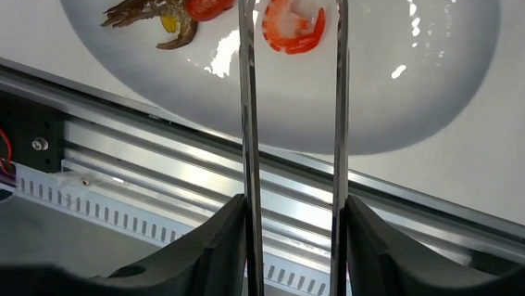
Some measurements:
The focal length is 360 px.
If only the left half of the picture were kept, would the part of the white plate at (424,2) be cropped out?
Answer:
yes
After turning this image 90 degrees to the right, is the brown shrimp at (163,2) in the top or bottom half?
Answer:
top
